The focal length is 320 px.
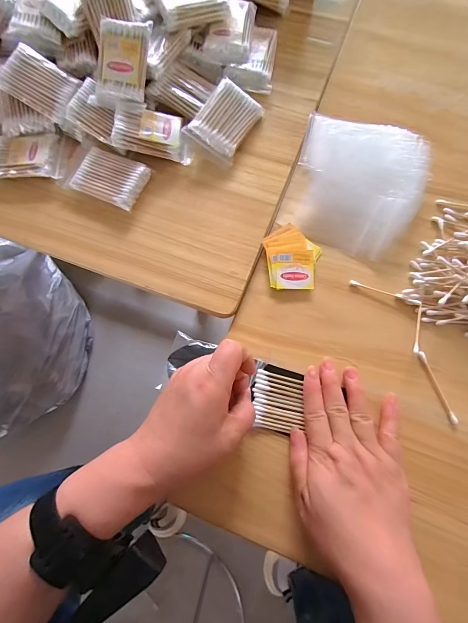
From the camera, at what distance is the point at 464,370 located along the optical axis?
0.324m

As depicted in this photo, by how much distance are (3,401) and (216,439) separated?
2.225 ft

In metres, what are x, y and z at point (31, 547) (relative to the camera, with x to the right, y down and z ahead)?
(-0.138, 0.161, 0.222)

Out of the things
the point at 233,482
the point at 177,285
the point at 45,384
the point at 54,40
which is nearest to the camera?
the point at 233,482

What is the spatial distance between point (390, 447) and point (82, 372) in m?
0.769

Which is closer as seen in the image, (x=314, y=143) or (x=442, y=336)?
(x=442, y=336)

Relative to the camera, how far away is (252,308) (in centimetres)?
34.3

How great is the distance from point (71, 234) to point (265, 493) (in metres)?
0.335

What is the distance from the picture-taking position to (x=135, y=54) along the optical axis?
1.138ft

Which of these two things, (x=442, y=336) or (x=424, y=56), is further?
(x=424, y=56)

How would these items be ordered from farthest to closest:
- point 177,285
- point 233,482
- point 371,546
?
point 177,285
point 233,482
point 371,546

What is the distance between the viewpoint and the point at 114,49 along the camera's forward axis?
13.71 inches

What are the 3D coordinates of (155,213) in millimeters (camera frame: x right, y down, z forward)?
(-89, -112, 368)

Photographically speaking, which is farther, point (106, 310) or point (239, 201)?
point (106, 310)

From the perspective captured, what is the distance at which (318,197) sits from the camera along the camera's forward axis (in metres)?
0.357

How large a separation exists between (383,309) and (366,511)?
0.609 ft

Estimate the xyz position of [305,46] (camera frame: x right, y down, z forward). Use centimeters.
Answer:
(9.2, -33.8, 41.4)

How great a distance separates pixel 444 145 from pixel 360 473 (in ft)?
1.241

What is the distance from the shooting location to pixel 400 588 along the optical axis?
22.4 cm

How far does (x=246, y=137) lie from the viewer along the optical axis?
384mm

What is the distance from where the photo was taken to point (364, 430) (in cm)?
29.2

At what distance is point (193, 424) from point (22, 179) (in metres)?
0.360

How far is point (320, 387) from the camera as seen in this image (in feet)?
1.011
